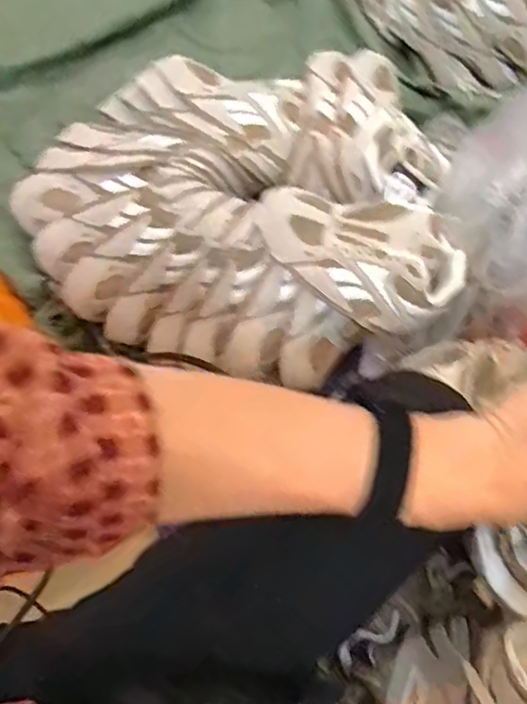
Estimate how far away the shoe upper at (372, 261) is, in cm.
74.7
